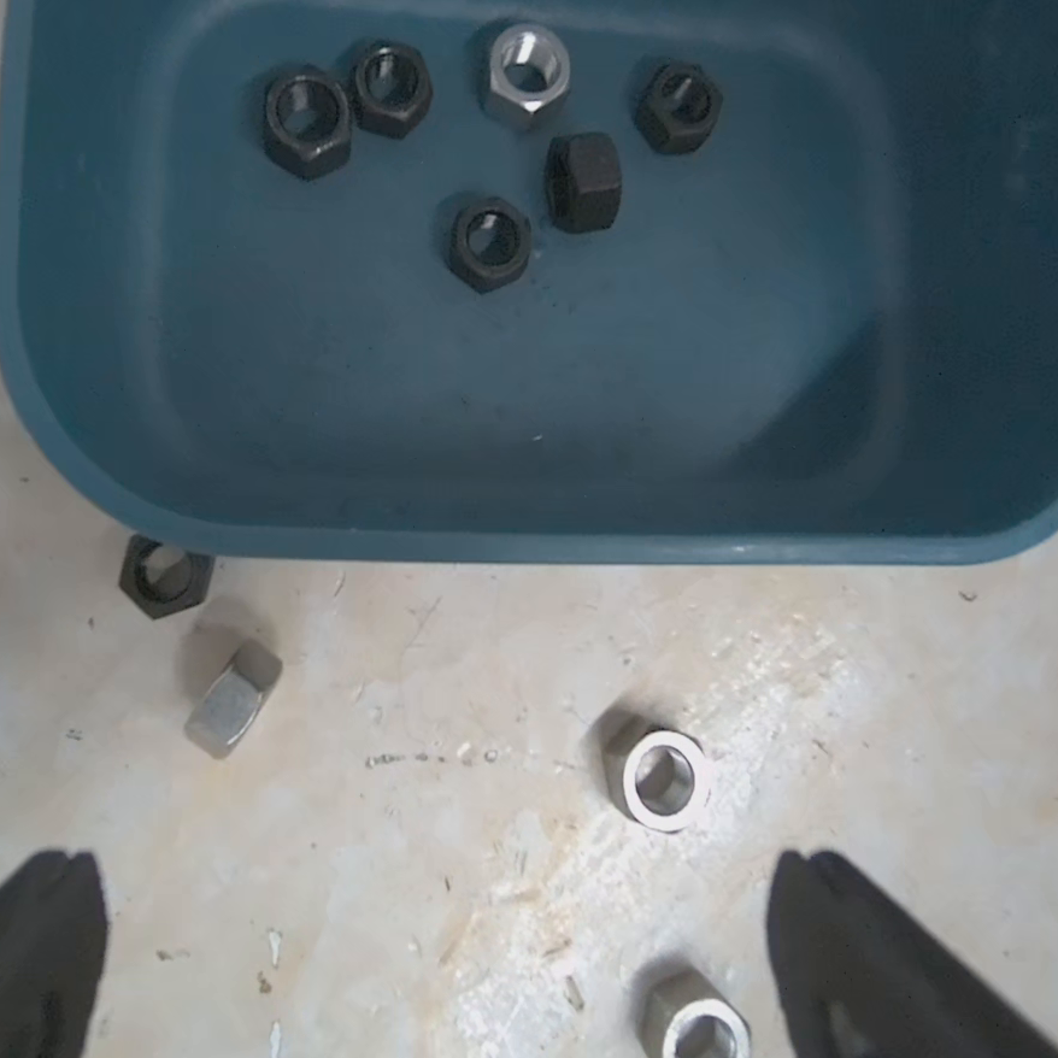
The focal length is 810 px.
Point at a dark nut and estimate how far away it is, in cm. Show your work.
Location: (677, 110)
Edge pixels: (660, 152), (699, 68)
Size in pixels = √((699 − 660)² + (152 − 68)²) = 93 px
Actual size ≈ 2.5 cm
Depth = focal length × actual size / size in pixels = 810 × 2.5 / 93 = 21.8 cm
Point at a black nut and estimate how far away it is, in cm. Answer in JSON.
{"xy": [307, 119], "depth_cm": 22.4}
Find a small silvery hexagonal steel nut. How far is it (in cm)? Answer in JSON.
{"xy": [524, 54], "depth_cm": 23.1}
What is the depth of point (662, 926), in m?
0.213
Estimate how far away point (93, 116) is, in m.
0.188
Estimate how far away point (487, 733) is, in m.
0.214
